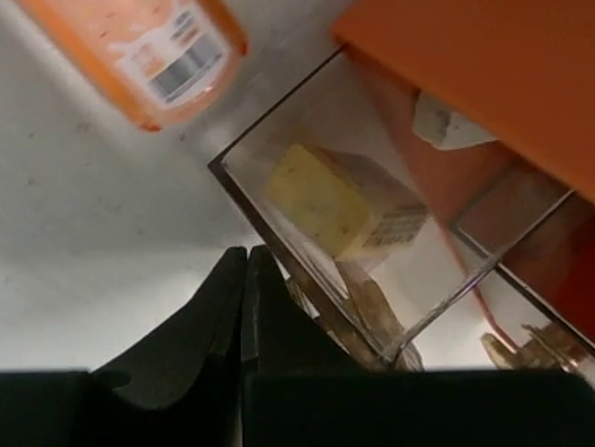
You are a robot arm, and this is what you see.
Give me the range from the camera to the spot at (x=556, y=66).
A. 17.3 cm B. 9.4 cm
B.
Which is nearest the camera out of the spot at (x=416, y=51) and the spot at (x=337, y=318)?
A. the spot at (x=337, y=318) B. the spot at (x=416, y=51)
B.
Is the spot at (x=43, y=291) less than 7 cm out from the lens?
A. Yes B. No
B.
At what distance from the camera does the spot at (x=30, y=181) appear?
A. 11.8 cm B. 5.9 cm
A.
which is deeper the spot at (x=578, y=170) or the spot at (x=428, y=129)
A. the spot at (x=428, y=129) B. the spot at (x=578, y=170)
A.
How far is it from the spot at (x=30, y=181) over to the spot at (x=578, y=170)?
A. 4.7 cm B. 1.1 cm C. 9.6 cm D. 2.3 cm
C.
